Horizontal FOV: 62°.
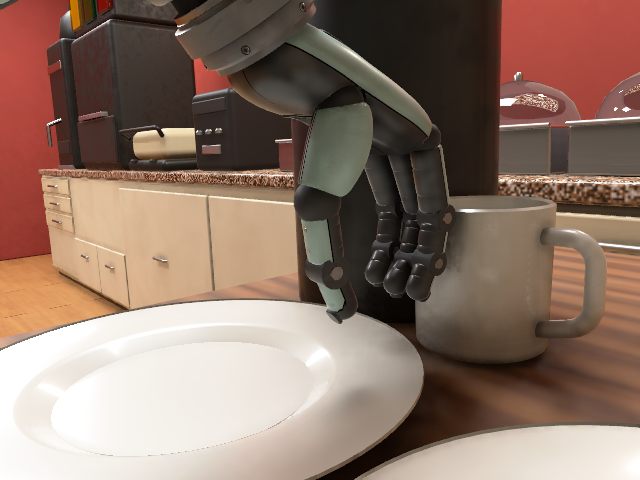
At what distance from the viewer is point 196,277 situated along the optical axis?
2528 millimetres

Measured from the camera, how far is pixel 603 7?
199.4 cm

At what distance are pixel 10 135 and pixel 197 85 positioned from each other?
92.41 inches

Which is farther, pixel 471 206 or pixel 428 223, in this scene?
pixel 471 206

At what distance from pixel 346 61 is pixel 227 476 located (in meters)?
0.178

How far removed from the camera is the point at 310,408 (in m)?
0.249

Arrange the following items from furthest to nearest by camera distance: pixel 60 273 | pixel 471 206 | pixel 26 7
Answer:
pixel 26 7 > pixel 60 273 > pixel 471 206

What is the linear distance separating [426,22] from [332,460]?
29.9cm

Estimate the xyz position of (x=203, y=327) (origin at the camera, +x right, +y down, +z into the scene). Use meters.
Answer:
(-0.083, 0.062, 0.377)

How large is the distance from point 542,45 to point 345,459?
235.6cm

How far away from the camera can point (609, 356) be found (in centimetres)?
33.2

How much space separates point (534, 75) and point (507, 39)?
0.210 metres

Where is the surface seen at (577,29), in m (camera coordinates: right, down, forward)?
(1.006, -0.822, 2.075)

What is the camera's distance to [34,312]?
11.760 ft

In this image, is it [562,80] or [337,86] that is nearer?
[337,86]

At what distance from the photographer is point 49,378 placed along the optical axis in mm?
301

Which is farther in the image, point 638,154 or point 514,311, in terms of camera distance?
point 638,154

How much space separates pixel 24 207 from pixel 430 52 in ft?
19.903

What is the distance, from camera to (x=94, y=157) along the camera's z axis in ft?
11.110

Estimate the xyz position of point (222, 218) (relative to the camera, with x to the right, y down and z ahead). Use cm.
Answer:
(-41.5, -9.1, 226.0)

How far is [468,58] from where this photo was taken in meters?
0.387

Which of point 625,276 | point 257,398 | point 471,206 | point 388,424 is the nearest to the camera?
point 388,424

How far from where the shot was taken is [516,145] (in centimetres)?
132.3
